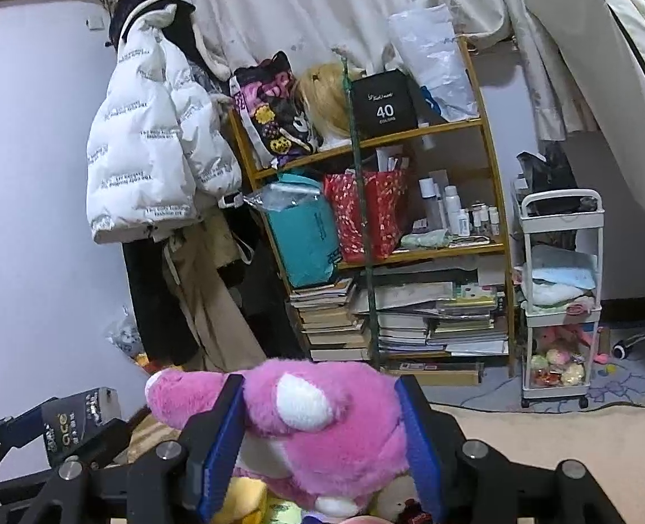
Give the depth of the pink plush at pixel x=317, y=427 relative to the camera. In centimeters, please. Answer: Approximately 10.0 cm.
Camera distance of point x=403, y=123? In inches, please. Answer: Maybe 33.0 in.
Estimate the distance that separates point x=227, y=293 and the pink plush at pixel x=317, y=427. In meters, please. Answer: Looks like 1.052 m.
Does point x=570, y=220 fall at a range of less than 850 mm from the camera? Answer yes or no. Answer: Yes.
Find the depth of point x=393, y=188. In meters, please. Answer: Its depth is about 0.922 m.
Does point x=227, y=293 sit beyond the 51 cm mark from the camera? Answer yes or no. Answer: Yes.
